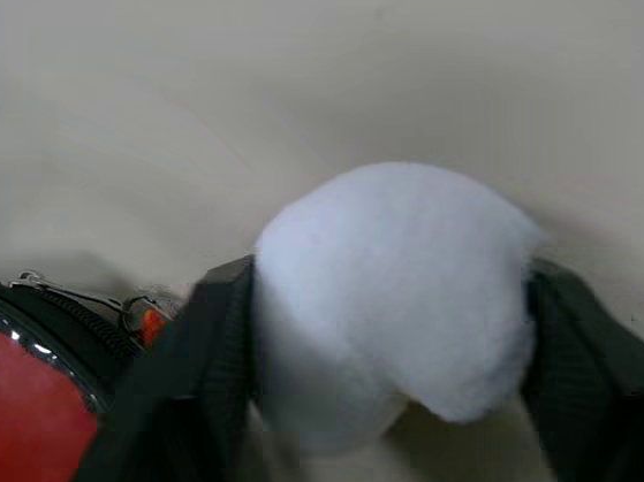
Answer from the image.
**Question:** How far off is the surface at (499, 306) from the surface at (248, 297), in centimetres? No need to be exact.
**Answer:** Roughly 4 cm

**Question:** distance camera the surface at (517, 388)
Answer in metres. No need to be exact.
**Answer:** Roughly 0.07 m

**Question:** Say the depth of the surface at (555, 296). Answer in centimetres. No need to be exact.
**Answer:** Roughly 7 cm

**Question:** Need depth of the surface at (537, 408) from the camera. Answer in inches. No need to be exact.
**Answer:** Roughly 3 in

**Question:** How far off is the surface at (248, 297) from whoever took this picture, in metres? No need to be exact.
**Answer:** Roughly 0.08 m

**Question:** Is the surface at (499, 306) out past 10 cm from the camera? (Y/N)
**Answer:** N

